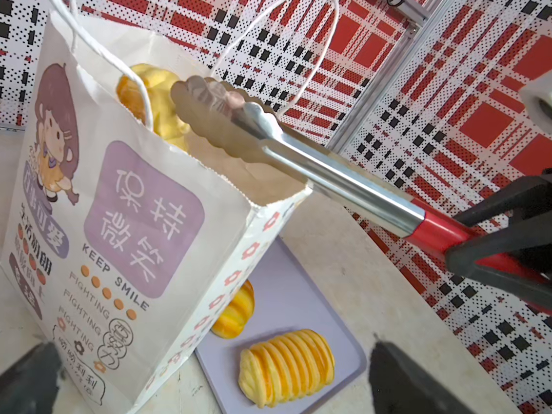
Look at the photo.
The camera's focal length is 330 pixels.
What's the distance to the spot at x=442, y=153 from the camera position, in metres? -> 0.848 metres
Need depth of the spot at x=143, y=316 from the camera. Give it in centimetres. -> 22.6 centimetres
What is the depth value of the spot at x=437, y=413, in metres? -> 0.080 metres
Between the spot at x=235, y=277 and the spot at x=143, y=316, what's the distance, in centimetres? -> 7.0 centimetres
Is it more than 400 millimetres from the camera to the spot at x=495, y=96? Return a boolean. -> true
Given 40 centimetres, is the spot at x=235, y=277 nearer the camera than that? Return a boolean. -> true
